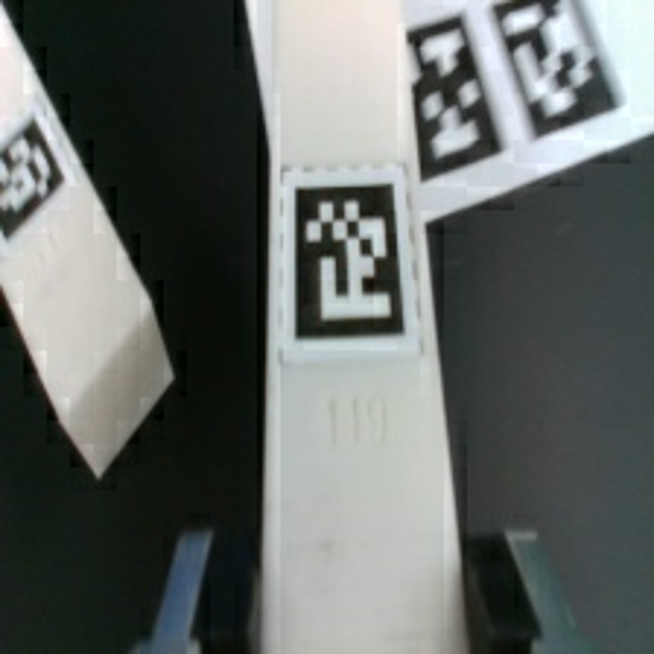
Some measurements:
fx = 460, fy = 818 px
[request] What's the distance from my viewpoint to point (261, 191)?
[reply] 186 millimeters
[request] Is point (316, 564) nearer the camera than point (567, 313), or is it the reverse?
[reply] point (316, 564)
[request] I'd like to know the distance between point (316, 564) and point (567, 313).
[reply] 139 millimeters
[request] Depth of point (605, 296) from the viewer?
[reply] 183 millimeters
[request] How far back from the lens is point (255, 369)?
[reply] 165 millimeters
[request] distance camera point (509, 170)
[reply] 195 millimeters
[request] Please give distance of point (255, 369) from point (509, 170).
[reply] 116 millimeters
